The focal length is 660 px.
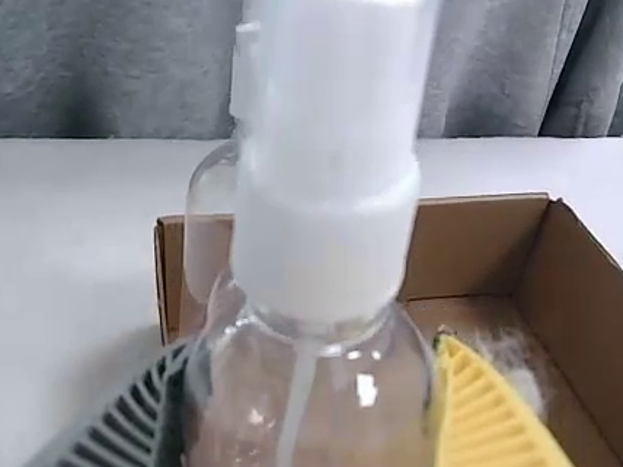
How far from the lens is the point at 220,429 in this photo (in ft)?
0.337

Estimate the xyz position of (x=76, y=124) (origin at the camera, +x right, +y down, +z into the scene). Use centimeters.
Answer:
(-16.4, -7.6, 45.6)

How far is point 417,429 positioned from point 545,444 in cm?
1.9

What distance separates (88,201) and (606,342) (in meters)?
0.289

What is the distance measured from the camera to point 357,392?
96 mm

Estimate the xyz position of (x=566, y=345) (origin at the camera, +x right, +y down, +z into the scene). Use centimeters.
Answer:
(12.1, 5.3, 31.7)

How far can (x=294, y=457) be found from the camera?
0.098 m

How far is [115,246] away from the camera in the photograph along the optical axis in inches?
14.35

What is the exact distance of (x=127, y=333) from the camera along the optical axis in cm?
31.6

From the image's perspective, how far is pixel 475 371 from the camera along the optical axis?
0.391 feet

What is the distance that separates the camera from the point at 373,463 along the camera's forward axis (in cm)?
9.9

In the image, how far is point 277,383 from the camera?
96 mm

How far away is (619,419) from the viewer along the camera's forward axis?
0.937ft

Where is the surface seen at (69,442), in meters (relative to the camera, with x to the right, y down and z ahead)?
(-0.036, 0.032, 0.097)

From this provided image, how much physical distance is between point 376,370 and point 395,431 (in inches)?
0.40
